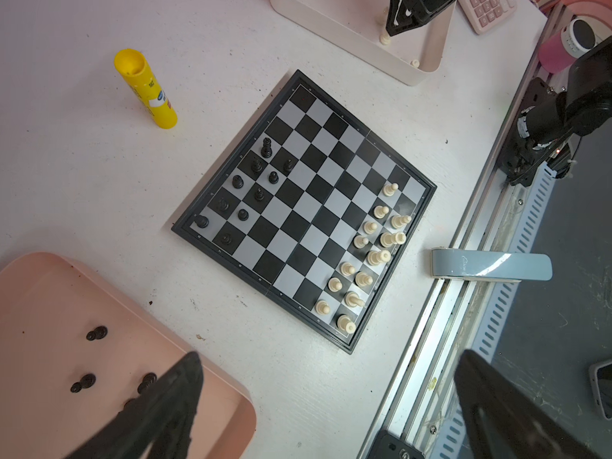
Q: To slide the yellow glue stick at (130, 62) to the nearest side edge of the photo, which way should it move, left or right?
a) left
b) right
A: a
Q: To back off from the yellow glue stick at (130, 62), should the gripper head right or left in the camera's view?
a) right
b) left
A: a
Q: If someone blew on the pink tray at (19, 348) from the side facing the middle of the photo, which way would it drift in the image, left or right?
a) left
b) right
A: a
